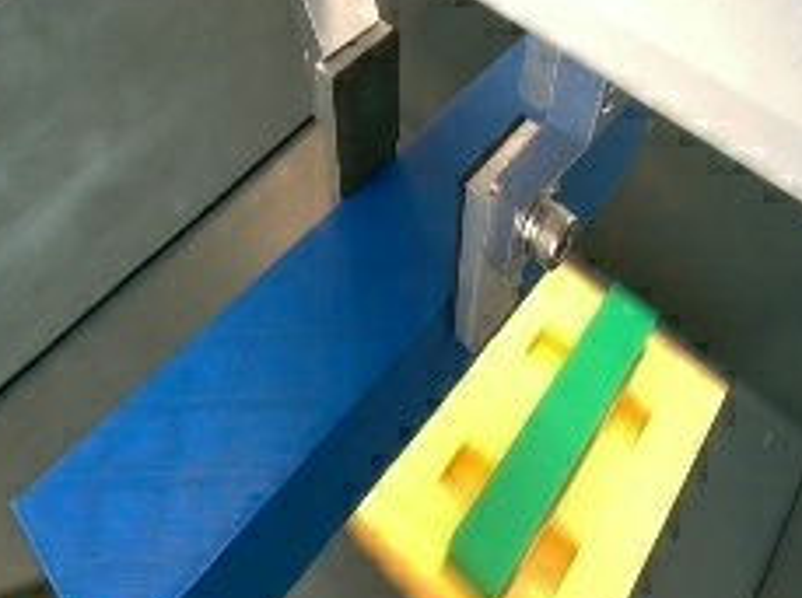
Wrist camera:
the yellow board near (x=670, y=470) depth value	37.4 centimeters
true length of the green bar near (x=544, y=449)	20.2 centimeters
